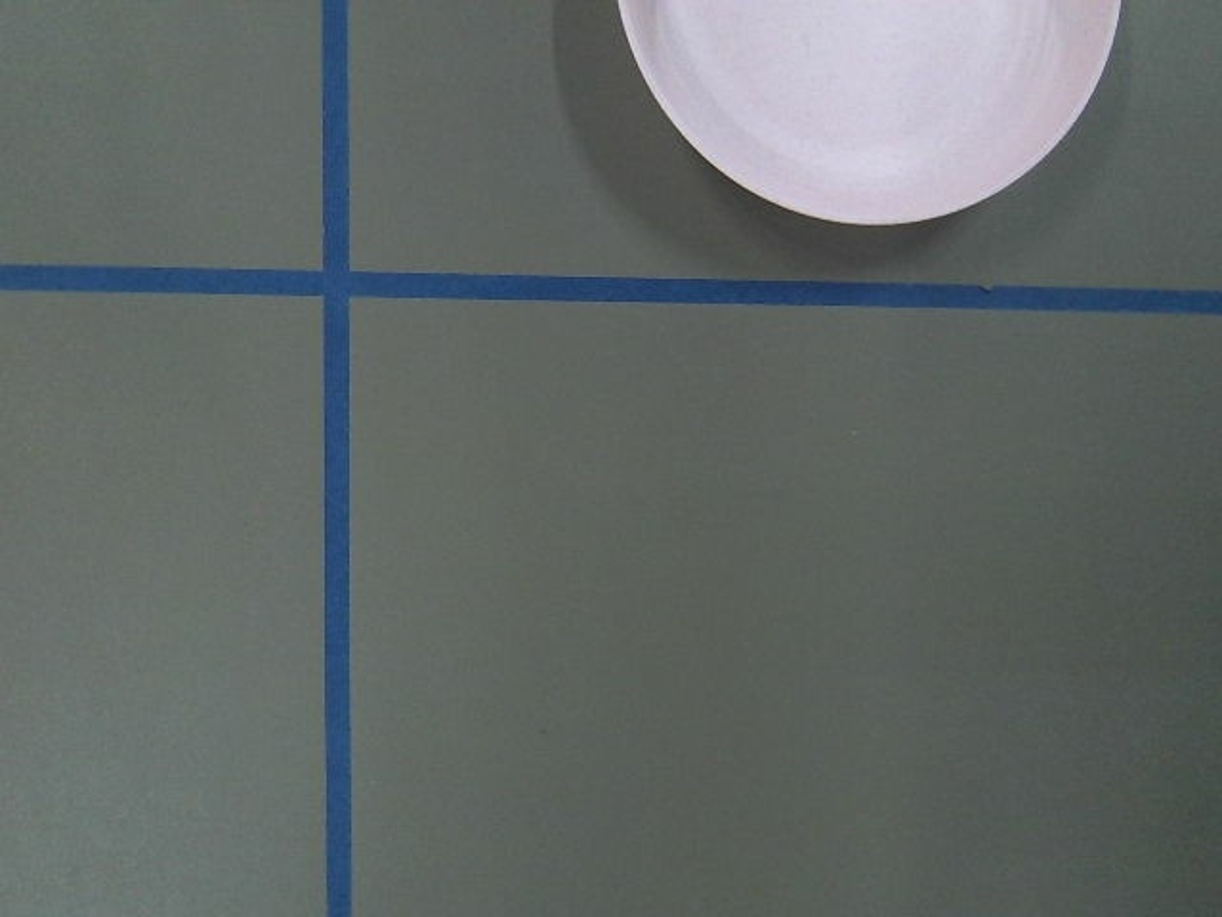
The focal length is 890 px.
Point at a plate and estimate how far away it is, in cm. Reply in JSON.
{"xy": [875, 113], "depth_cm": 36.3}
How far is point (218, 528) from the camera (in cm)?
35.6
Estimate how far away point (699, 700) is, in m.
0.37
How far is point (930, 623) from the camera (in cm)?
37.9
